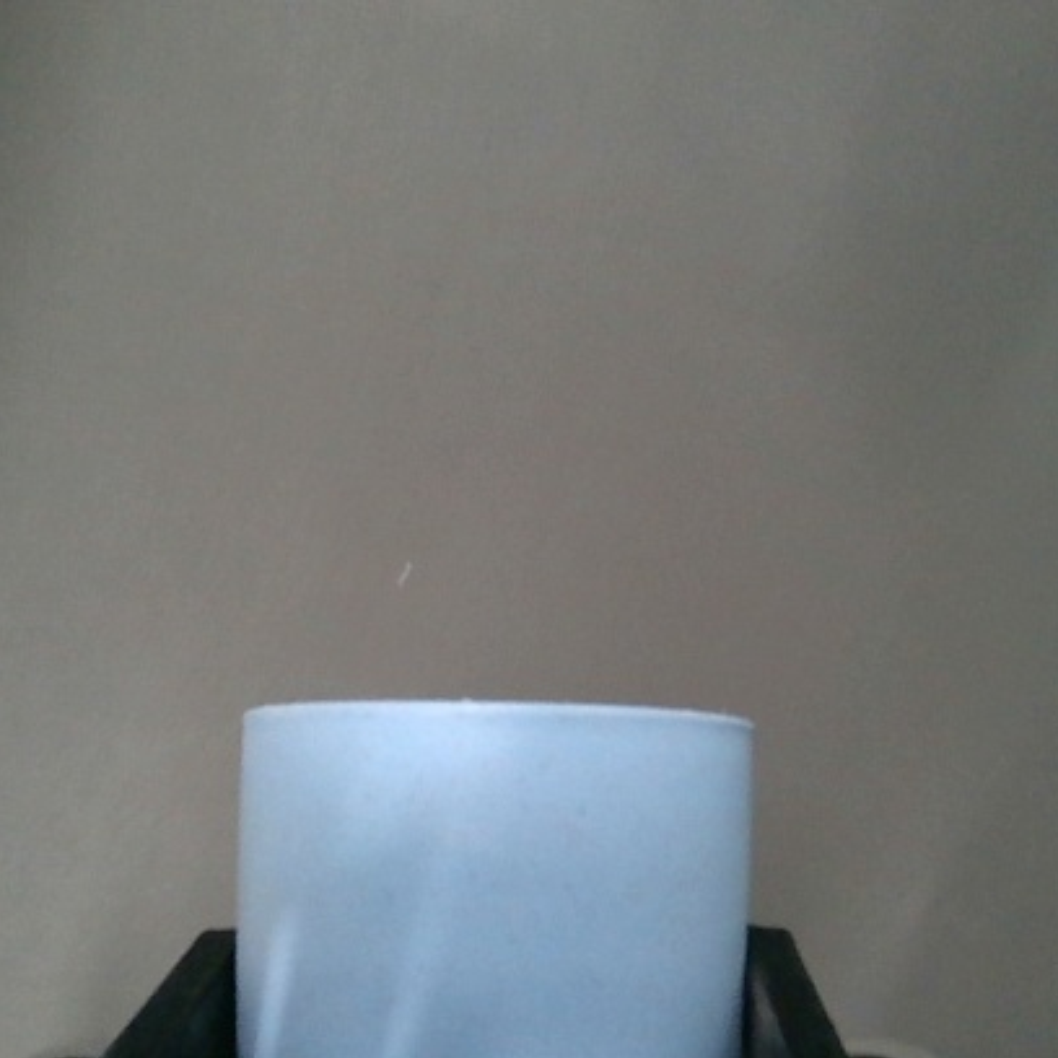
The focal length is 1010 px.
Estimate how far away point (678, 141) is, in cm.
49.4
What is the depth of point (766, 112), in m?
0.493
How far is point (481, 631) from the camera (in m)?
0.538
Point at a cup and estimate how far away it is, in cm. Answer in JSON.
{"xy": [496, 893], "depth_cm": 11.9}
